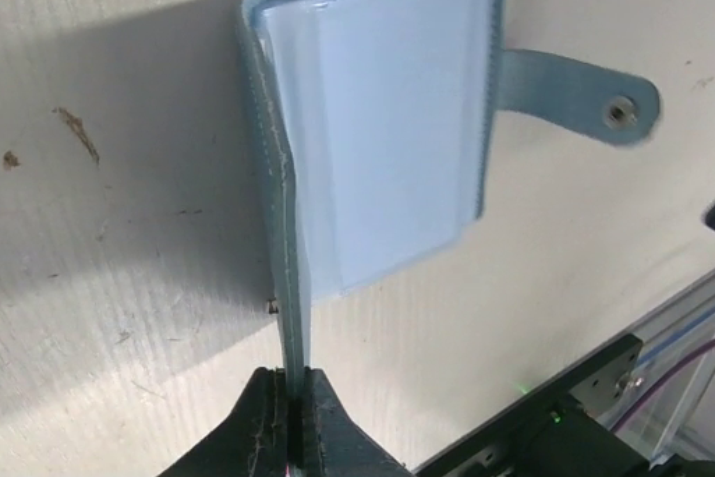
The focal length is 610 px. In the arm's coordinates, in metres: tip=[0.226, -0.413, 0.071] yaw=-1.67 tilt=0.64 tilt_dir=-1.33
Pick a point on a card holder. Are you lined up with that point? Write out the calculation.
Card holder: at (382, 70)
Going straight down, the gripper lands at: (193, 288)
Error right in the picture ≈ 0.061 m
Error up in the picture ≈ 0.056 m
Picture right, in the arm's axes = (cos(yaw), sin(yaw)) = (cos(-1.67), sin(-1.67)) = (-0.099, -0.995)
Picture up, in the arm's axes = (-sin(yaw), cos(yaw)) = (0.995, -0.099)
Move = error right * picture right + error up * picture up = 0.061 * (-0.099, -0.995) + 0.056 * (0.995, -0.099) = (0.050, -0.066) m
Goal = tip + move = (0.226, -0.413) + (0.050, -0.066) = (0.276, -0.479) m
Distance to move = sqrt(0.050^2 + (-0.066)^2) = 0.083 m
Lined up (within 0.02 m)? 0.083 >= 0.02, so no
